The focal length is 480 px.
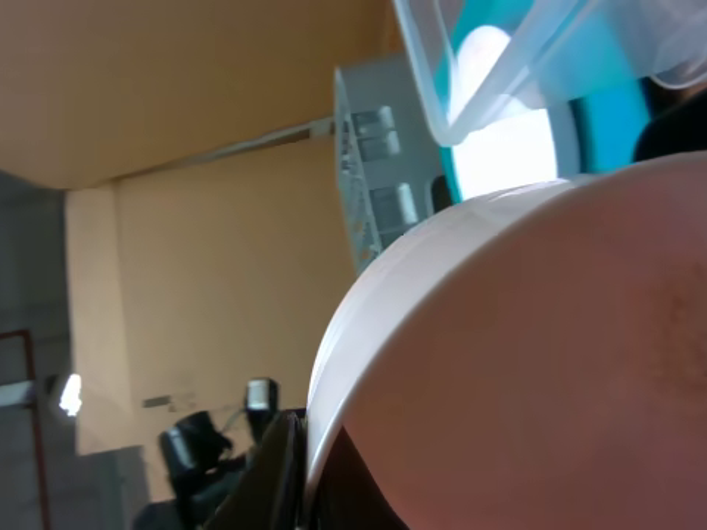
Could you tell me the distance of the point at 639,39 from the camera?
0.689ft

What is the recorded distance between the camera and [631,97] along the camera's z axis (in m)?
0.250

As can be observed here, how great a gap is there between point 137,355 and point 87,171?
0.458 m

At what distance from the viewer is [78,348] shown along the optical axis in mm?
1128

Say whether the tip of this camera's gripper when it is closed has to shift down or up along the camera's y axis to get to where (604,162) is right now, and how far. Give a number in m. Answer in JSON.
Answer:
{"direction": "up", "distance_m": 0.092}

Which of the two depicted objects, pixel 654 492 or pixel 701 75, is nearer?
pixel 654 492

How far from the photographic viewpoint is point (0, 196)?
2.356 metres

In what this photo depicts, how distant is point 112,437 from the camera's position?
112.6 cm

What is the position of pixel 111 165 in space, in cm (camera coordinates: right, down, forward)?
(-52.2, -21.4, 97.8)

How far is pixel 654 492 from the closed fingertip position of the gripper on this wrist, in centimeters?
10.6

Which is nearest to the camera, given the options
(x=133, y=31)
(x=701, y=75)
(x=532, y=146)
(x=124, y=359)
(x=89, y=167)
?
(x=701, y=75)

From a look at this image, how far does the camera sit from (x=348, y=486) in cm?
6.4

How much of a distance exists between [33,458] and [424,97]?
2.863 metres

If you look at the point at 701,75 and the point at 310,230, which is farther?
the point at 310,230

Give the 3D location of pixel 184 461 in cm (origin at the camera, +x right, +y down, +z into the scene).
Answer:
(-20.2, 23.6, 55.3)

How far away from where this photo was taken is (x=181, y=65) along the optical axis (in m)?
0.715

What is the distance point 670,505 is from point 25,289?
2.869 m

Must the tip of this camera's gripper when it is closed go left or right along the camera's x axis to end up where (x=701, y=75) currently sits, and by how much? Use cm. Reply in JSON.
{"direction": "right", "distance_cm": 14.5}

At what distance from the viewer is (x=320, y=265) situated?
1.185 m

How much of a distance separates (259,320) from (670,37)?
105.3 centimetres

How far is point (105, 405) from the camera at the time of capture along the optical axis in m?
1.128

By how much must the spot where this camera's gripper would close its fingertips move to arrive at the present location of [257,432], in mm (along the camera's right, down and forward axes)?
(-106, 165, 466)

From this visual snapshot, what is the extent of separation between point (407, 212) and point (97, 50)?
488mm

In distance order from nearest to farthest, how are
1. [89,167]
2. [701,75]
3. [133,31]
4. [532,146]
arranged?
[701,75]
[532,146]
[133,31]
[89,167]

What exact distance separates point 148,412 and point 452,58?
1.158m

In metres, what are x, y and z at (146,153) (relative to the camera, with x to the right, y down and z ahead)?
(-0.439, -0.236, 0.972)

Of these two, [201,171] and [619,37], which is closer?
[619,37]
